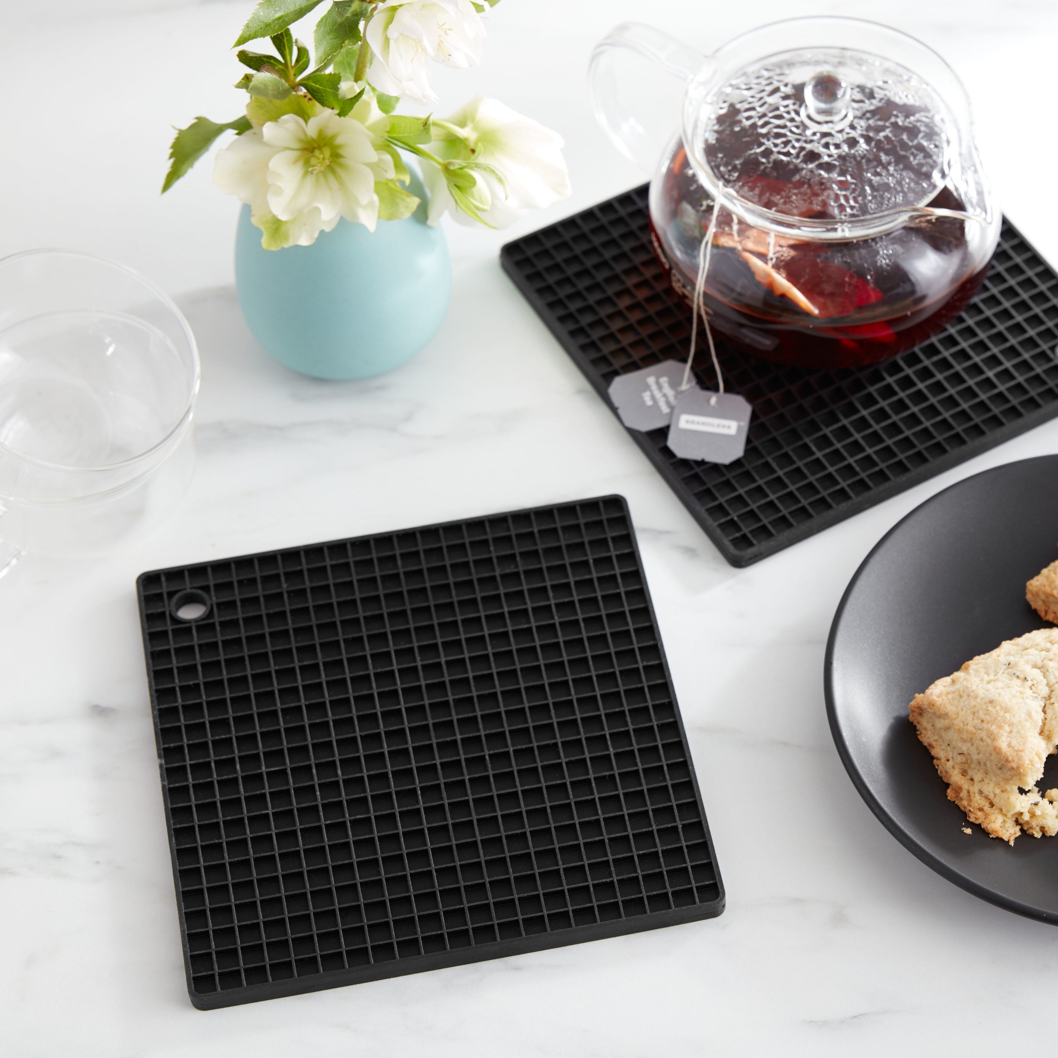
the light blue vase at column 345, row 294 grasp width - 3.0 inches
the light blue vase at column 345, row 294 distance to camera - 26.6 inches
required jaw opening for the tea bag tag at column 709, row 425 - 1.2 inches
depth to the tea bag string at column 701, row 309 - 27.6 inches
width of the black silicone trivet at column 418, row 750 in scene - 7.2 inches
